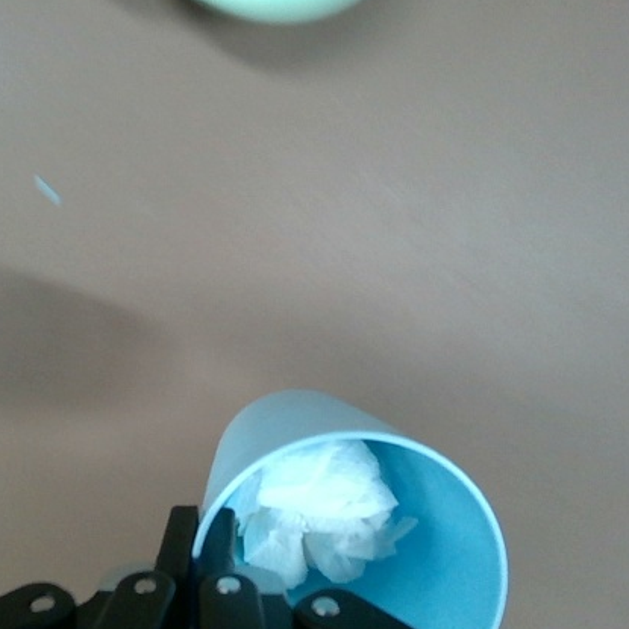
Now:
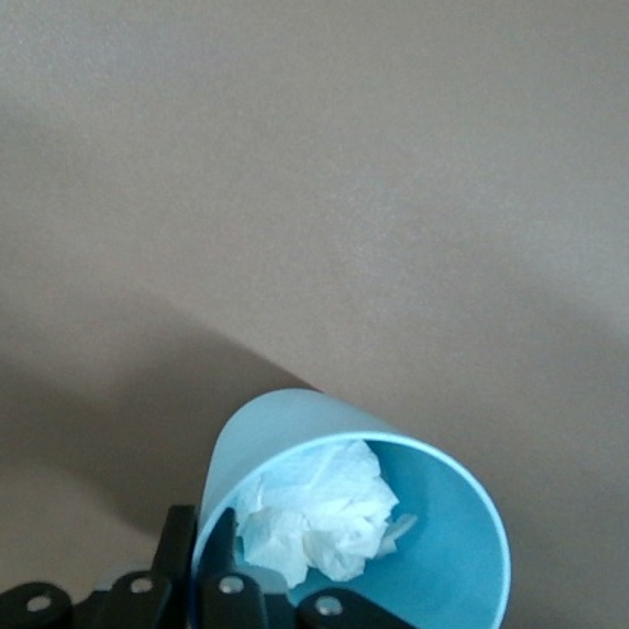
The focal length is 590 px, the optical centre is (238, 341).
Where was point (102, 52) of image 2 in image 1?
[381, 372]
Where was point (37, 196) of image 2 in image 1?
hidden
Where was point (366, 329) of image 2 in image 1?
[520, 463]
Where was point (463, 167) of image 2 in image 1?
[559, 374]
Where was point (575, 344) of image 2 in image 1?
[625, 441]
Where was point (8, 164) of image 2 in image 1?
hidden
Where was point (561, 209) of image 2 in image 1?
[610, 379]
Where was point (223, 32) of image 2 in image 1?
[437, 346]
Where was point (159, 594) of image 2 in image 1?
on the gripper
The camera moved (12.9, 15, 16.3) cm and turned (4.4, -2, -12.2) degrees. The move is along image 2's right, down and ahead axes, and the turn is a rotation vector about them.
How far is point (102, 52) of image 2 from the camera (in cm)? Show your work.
In image 1: (381, 372)
Lens distortion: small
With the camera's turn undone = (381, 372) rotated by (-4.4, 2, 12.2) degrees = (389, 450)
Parallax in y = 450 - 52 = 398 px
Pixels from centre = 450 - 341 = 109 px
Depth = (focal length * move down - pixels from centre * move ahead) / parallax = (590 * 15 - 109 * 16.3) / 398 = (8850 - 1776.7) / 398 = 7073.3 / 398 = 17.8 cm
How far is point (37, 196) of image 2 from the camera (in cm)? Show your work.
In image 1: hidden, so can't triangulate
Depth ≈ 18.2 cm
